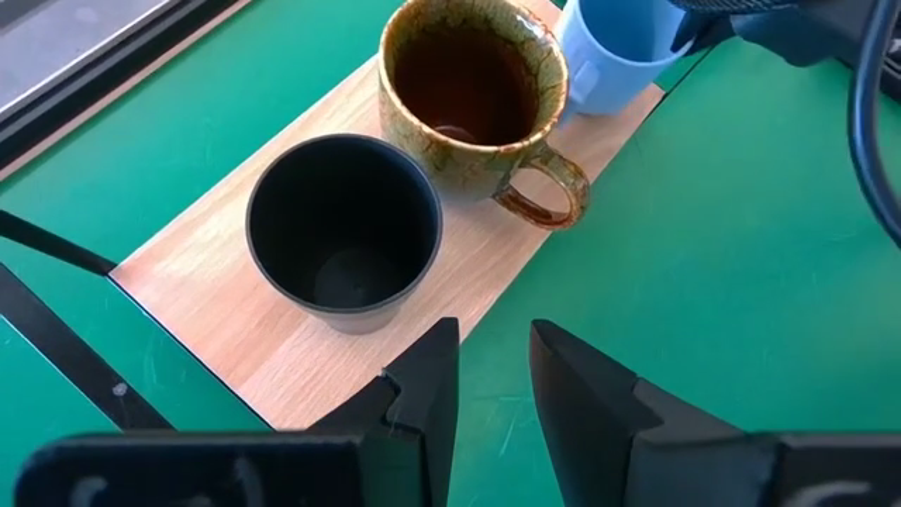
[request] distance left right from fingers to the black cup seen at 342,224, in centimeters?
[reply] Just about 7.7 centimeters to the left.
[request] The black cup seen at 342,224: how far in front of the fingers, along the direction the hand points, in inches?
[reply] About 6.5 inches, forward only.
